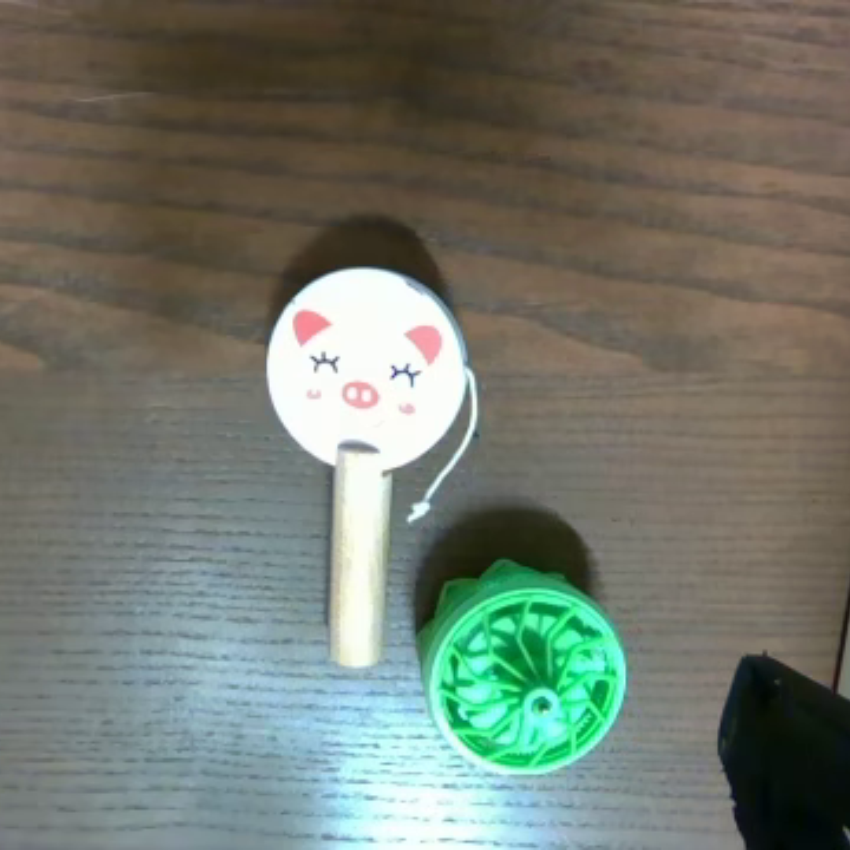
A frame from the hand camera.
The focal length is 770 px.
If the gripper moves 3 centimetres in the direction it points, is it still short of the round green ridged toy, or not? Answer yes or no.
yes

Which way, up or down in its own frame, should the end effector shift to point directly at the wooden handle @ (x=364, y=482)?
down

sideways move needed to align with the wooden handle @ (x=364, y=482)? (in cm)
right: 0.5 centimetres

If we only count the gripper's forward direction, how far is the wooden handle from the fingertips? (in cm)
9.5 centimetres

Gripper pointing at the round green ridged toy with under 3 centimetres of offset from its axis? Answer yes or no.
no

